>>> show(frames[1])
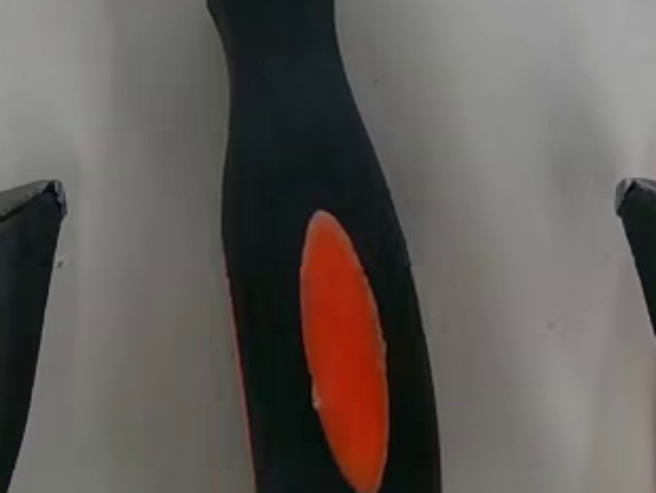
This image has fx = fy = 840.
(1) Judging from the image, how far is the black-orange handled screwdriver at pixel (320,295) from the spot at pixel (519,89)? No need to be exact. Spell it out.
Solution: Forty-nine millimetres.
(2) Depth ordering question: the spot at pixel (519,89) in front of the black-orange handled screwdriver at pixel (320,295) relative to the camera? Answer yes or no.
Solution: No.
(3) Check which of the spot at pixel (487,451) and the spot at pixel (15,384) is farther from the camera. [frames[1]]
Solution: The spot at pixel (487,451).
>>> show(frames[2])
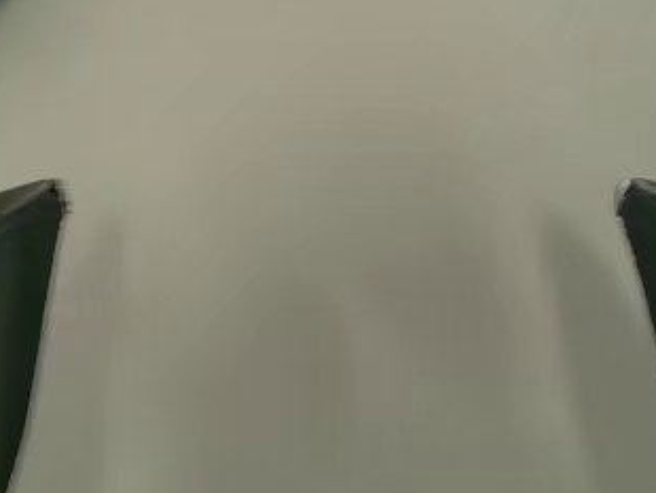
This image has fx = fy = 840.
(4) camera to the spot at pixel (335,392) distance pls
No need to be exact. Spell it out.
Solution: One hundred twenty-eight millimetres.
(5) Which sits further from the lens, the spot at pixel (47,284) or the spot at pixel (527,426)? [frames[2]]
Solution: The spot at pixel (527,426).
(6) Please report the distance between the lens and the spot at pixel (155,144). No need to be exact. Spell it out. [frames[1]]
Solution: One hundred twenty millimetres.
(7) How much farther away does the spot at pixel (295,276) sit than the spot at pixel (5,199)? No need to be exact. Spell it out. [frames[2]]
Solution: Forty-two millimetres.
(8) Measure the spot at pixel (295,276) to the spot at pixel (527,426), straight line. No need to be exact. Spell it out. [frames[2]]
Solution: Forty-one millimetres.
